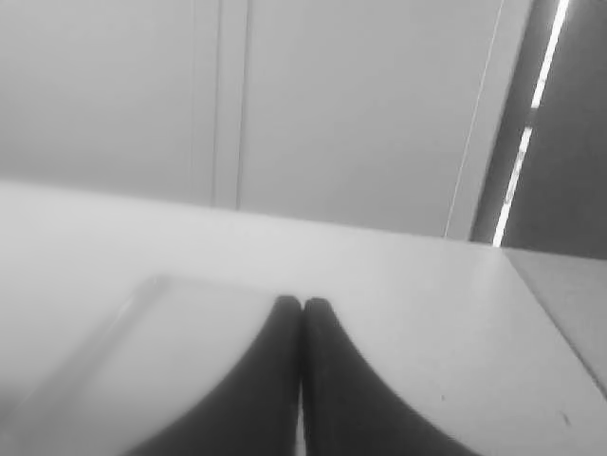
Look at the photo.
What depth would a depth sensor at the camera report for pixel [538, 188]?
Approximately 925 millimeters
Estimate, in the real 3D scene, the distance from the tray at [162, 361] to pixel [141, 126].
Approximately 618 millimeters
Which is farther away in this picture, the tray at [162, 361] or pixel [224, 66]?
Pixel [224, 66]
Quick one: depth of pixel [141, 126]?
Approximately 920 millimeters
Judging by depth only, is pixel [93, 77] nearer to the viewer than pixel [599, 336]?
No
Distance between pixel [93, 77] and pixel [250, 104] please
Approximately 302 millimeters
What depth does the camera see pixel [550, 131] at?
Approximately 885 millimeters
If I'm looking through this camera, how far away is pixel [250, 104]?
Approximately 893 millimeters
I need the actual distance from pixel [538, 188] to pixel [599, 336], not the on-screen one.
Approximately 487 millimeters
